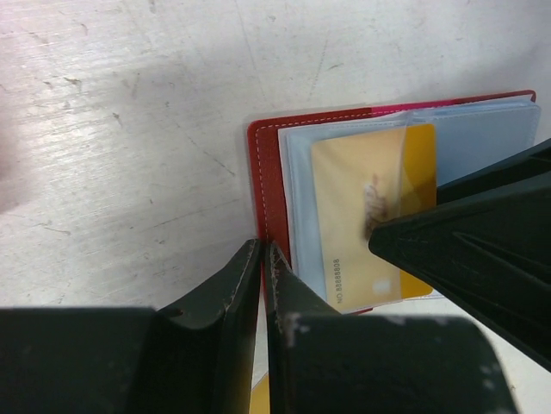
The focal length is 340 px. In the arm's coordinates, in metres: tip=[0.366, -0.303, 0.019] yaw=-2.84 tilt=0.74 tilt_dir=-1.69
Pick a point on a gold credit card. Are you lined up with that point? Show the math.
Gold credit card: pixel (374, 177)
Going straight down, the gripper lands at: (259, 247)
Error right in the image ≈ 0.051 m
Error up in the image ≈ 0.031 m
Image right, in the arm's axes = (cos(yaw), sin(yaw)) = (cos(-2.84), sin(-2.84)) = (-0.955, -0.297)
Image up, in the arm's axes = (-sin(yaw), cos(yaw)) = (0.297, -0.955)
Move = error right × image right + error up × image up = 0.051 × (-0.955, -0.297) + 0.031 × (0.297, -0.955) = (-0.039, -0.045) m
New position = tip + move = (0.366, -0.303) + (-0.039, -0.045) = (0.327, -0.348) m
Length of the move = √((-0.039)² + (-0.045)²) = 0.060 m
Lined up (within 0.02 m)? 0.060 ≥ 0.02, so no
